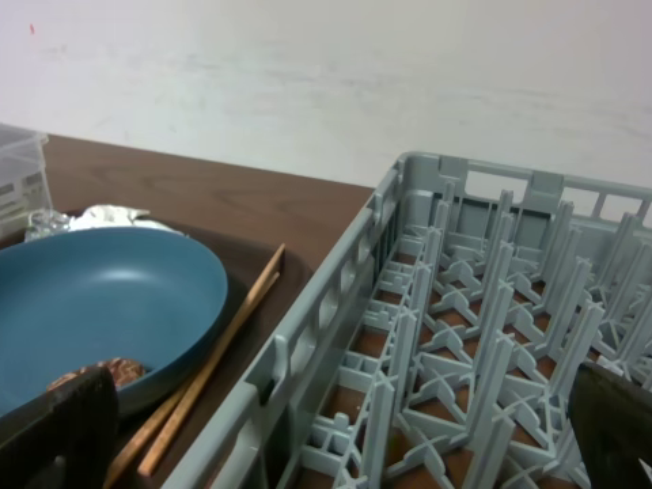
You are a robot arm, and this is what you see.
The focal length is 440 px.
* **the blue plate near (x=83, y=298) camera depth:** 37cm.
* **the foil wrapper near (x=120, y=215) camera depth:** 46cm.
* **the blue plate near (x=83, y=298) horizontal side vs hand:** Left.
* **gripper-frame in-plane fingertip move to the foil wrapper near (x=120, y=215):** Left 24cm, down 9cm.
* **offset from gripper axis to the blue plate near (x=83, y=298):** Left 22cm, down 12cm.
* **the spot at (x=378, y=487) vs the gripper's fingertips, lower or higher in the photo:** Lower.
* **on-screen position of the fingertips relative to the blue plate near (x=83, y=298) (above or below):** Below.
